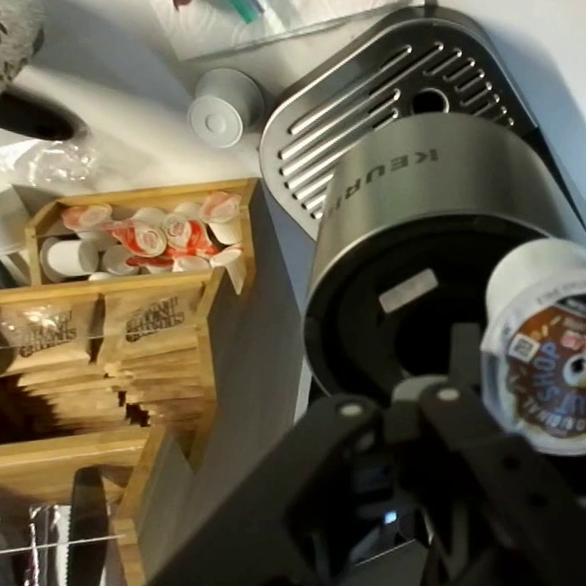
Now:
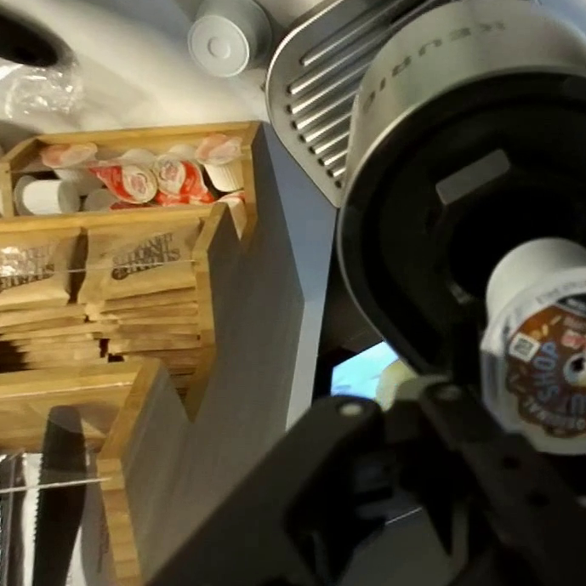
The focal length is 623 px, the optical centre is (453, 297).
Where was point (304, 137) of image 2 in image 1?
[296, 195]
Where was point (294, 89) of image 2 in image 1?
[285, 154]
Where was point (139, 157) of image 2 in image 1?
[150, 217]
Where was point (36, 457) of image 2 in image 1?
[65, 508]
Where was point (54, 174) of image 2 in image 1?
[75, 235]
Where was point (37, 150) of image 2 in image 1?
[59, 212]
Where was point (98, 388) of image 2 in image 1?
[114, 451]
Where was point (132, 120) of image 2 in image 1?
[141, 181]
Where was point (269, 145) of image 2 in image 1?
[266, 199]
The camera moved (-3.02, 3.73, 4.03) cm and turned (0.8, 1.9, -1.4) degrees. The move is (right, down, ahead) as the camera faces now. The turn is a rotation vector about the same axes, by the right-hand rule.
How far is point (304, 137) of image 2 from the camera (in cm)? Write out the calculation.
Match in image 1: (296, 195)
Lens distortion: small
With the camera's turn undone = (296, 195) rotated by (-0.8, -1.9, 1.4) degrees = (277, 199)
Disparity in y = 199 - 137 = 62 px
Pixels from centre = 199 - 297 = -98 px
Depth = (focal length * move down - pixels from centre * move ahead) / disparity = (623 * 3.73 - (-98) * 4.03) / 62 = (2323.79 - (-394.94)) / 62 = 2718.73 / 62 = 43.9 cm
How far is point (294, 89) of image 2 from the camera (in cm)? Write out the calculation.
Match in image 1: (285, 154)
Lens distortion: small
With the camera's turn undone = (285, 154) rotated by (-0.8, -1.9, 1.4) degrees = (267, 157)
Disparity in y = 157 - 89 = 68 px
Pixels from centre = 157 - 297 = -140 px
Depth = (focal length * move down - pixels from centre * move ahead) / disparity = (623 * 3.73 - (-140) * 4.03) / 68 = (2323.79 - (-564.2)) / 68 = 2887.99 / 68 = 42.5 cm
